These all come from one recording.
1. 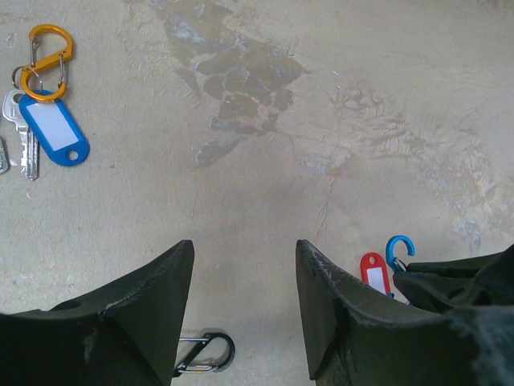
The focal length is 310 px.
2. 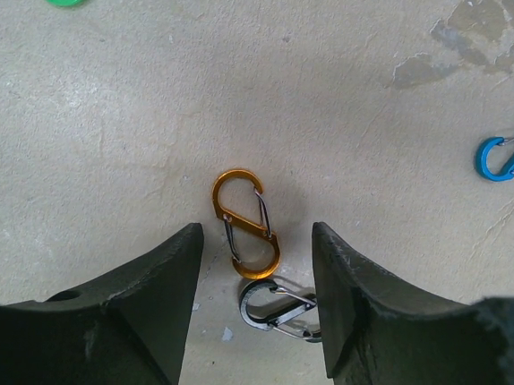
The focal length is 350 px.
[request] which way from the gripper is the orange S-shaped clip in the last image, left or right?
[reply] left
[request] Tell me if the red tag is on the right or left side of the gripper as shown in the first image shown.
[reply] right
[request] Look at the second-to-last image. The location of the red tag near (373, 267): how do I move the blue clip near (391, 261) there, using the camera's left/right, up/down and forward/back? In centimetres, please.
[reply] left 0.8, down 0.7, forward 1.4
